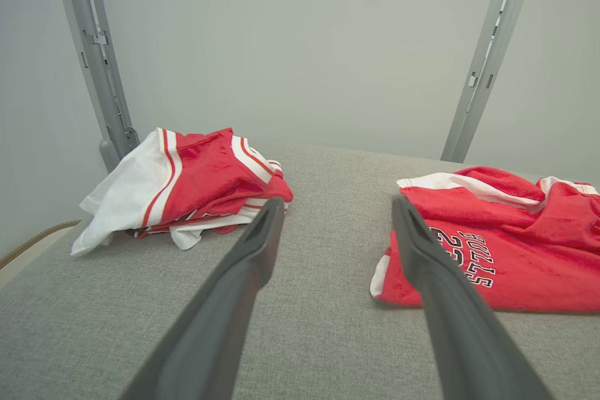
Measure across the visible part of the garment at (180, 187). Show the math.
True span ~ 20.2 cm
Opposite edges: (91, 193), (284, 182)
Apparent span = sqrt((284 - 91)**2 + (193 - 182)**2) = 193 px
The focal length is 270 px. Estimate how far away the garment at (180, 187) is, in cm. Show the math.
Distance from the camera = focal length * true span / apparent span = 270 * 20.2 / 193 = 28.3 cm
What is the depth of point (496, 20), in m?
0.63
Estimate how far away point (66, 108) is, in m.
0.58
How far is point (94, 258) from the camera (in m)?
0.25
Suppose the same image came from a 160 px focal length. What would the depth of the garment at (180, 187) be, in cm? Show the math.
Distance from the camera = focal length * true span / apparent span = 160 * 20.2 / 193 = 16.7 cm
